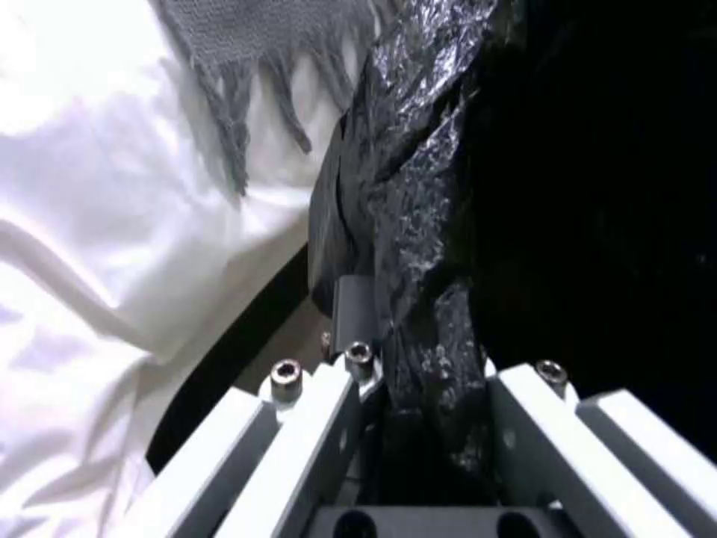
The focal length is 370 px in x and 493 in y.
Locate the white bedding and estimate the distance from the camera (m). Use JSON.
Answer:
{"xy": [111, 247], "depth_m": 0.268}

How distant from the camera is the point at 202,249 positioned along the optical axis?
1.025 feet

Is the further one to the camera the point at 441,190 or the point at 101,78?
the point at 101,78

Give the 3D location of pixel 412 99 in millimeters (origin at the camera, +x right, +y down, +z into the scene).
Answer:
(15, -36, 103)

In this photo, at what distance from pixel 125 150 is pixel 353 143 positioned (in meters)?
0.237

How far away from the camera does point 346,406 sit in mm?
85

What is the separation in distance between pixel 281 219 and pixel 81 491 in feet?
0.763

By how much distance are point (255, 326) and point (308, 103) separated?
0.651 feet

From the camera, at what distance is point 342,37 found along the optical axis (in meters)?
0.439

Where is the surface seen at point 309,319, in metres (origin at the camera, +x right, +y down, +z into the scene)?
(-0.070, 0.054, 0.523)

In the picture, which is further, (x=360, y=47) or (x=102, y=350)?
(x=360, y=47)

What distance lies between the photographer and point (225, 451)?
0.237 feet

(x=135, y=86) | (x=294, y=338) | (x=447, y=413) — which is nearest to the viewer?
(x=447, y=413)

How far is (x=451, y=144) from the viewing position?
3.83 inches

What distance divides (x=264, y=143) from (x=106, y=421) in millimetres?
231

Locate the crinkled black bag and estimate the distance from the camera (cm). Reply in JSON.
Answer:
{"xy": [418, 224], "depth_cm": 9.5}

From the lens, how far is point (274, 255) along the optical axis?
0.387m

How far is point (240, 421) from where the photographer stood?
7.9 centimetres

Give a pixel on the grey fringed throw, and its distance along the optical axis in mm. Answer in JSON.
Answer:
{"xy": [246, 83], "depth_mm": 358}

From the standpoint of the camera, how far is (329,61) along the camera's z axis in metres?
0.426
